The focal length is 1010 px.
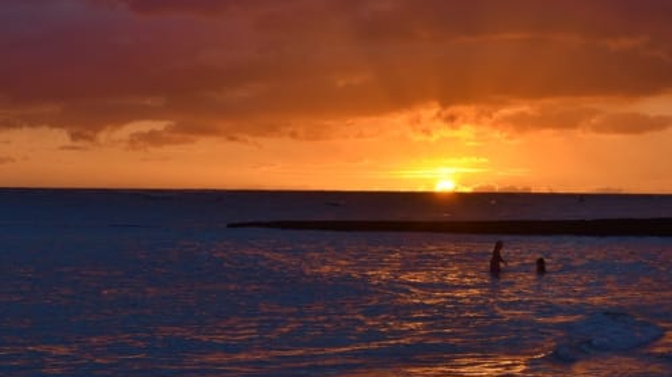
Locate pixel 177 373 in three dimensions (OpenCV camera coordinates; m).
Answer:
(-3.37, 3.94, 21.64)

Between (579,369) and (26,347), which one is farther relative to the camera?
(26,347)

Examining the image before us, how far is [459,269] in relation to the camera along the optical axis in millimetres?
53729

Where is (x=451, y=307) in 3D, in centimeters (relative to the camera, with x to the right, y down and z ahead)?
(393, 405, 3443)

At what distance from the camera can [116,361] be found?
77.1 ft

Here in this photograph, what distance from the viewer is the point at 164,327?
29908 millimetres

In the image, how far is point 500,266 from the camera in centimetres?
5240

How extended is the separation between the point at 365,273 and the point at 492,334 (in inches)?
938

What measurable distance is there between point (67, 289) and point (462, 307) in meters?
18.1

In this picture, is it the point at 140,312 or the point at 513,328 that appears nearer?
the point at 513,328

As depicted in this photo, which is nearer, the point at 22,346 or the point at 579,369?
the point at 579,369

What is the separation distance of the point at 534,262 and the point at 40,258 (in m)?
30.6

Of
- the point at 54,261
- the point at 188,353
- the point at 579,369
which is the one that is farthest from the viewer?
the point at 54,261

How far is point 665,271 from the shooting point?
50.4 metres

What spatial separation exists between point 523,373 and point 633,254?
4795 centimetres

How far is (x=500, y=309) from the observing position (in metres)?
33.4

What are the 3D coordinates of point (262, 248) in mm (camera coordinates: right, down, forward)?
(-5457, 4499, 75513)

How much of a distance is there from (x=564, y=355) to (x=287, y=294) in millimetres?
18769

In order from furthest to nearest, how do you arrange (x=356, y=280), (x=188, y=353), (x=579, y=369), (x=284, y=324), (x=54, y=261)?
1. (x=54, y=261)
2. (x=356, y=280)
3. (x=284, y=324)
4. (x=188, y=353)
5. (x=579, y=369)

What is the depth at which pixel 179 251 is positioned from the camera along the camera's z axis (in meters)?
72.5

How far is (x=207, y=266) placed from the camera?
5679 centimetres

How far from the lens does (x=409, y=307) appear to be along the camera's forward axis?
34.8 m

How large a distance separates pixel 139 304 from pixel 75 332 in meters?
8.27
